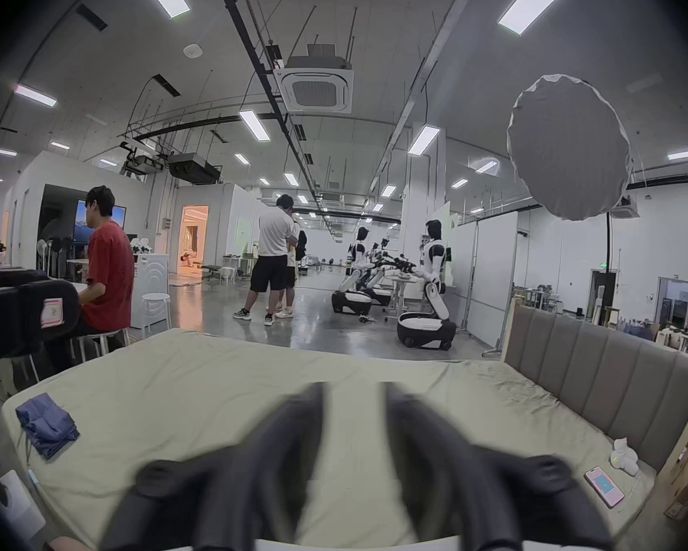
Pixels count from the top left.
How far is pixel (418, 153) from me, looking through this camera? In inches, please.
~177.4 in
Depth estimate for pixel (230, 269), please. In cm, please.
~651.4 cm
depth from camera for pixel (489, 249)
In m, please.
~2.848 m
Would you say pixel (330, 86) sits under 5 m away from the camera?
yes
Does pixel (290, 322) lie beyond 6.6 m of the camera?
no
